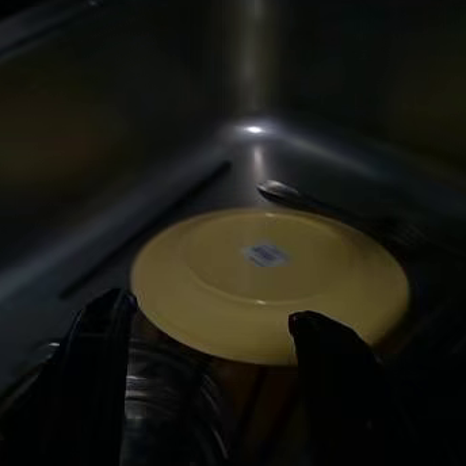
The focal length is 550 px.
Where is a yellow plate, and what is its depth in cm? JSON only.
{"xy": [270, 283], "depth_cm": 40.1}
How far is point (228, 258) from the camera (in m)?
0.425
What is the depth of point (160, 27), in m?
0.460
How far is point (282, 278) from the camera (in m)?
0.404
